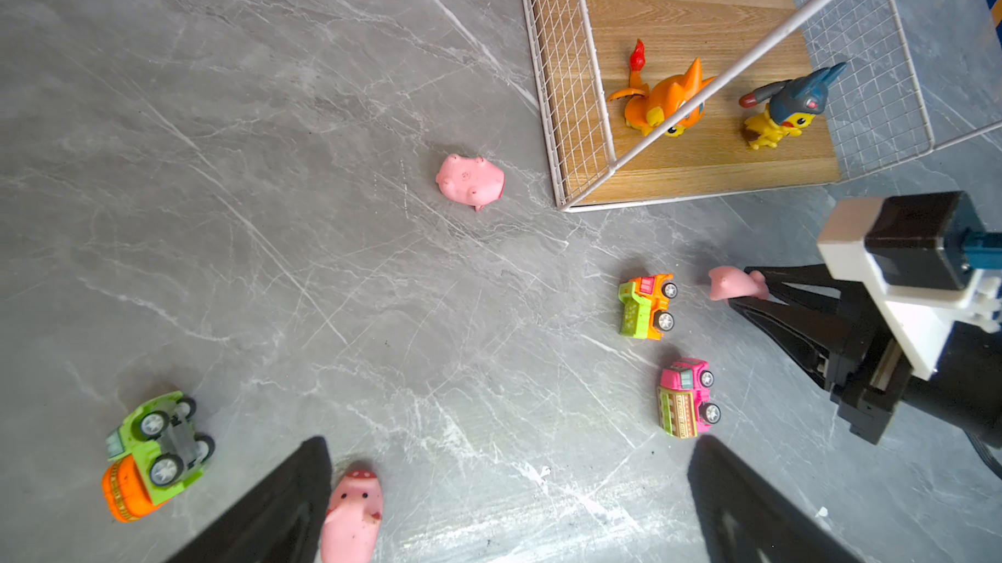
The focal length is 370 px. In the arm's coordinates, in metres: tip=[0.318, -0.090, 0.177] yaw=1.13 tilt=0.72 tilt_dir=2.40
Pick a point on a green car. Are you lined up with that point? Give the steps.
Green car: at (155, 435)
Where the gripper would land if it went straight down: (449, 382)
Offset right in the image: about -0.148 m
Offset up in the image: about -0.016 m
Image right, in the arm's axes = (cos(yaw), sin(yaw)) = (cos(1.13), sin(1.13)) = (0.427, 0.904)
Image up, in the arm's axes = (-sin(yaw), cos(yaw)) = (-0.904, 0.427)
Move = offset right * image right + offset up * image up = -0.148 * (0.427, 0.904) + (-0.016) * (-0.904, 0.427) = (-0.049, -0.141) m
New position = tip + move = (0.318, -0.090) + (-0.049, -0.141) = (0.269, -0.231) m
Distance to move = sqrt((-0.049)^2 + (-0.141)^2) = 0.149 m
Lined up (within 0.02 m)? 0.149 >= 0.02, so no
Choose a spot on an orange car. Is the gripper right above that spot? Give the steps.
Orange car: at (645, 293)
Where the gripper would land if it went straight down: (449, 382)
Offset right in the image: about 0.139 m
Offset up in the image: about 0.055 m
Image right, in the arm's axes = (cos(yaw), sin(yaw)) = (cos(1.13), sin(1.13)) = (0.427, 0.904)
Image up, in the arm's axes = (-sin(yaw), cos(yaw)) = (-0.904, 0.427)
Move = offset right * image right + offset up * image up = 0.139 * (0.427, 0.904) + 0.055 * (-0.904, 0.427) = (0.010, 0.149) m
New position = tip + move = (0.318, -0.090) + (0.010, 0.149) = (0.328, 0.059) m
Distance to move = sqrt(0.010^2 + 0.149^2) = 0.149 m
Lined up (within 0.02 m)? 0.149 >= 0.02, so no
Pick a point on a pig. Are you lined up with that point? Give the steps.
Pig: at (469, 179)
Where the gripper would land if it went straight down: (449, 382)
Offset right in the image: about 0.007 m
Offset up in the image: about 0.124 m
Image right, in the arm's axes = (cos(yaw), sin(yaw)) = (cos(1.13), sin(1.13)) = (0.427, 0.904)
Image up, in the arm's axes = (-sin(yaw), cos(yaw)) = (-0.904, 0.427)
Move = offset right * image right + offset up * image up = 0.007 * (0.427, 0.904) + 0.124 * (-0.904, 0.427) = (-0.109, 0.059) m
New position = tip + move = (0.318, -0.090) + (-0.109, 0.059) = (0.209, -0.031) m
Distance to move = sqrt((-0.109)^2 + 0.059^2) = 0.124 m
Lined up (within 0.02 m)? 0.124 >= 0.02, so no
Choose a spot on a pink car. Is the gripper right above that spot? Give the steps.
Pink car: at (689, 412)
Where the gripper would land if it went straight down: (449, 382)
Offset right in the image: about 0.167 m
Offset up in the image: about -0.023 m
Image right, in the arm's axes = (cos(yaw), sin(yaw)) = (cos(1.13), sin(1.13)) = (0.427, 0.904)
Image up, in the arm's axes = (-sin(yaw), cos(yaw)) = (-0.904, 0.427)
Move = offset right * image right + offset up * image up = 0.167 * (0.427, 0.904) + (-0.023) * (-0.904, 0.427) = (0.092, 0.141) m
New position = tip + move = (0.318, -0.090) + (0.092, 0.141) = (0.410, 0.051) m
Distance to move = sqrt(0.092^2 + 0.141^2) = 0.168 m
Lined up (within 0.02 m)? 0.168 >= 0.02, so no
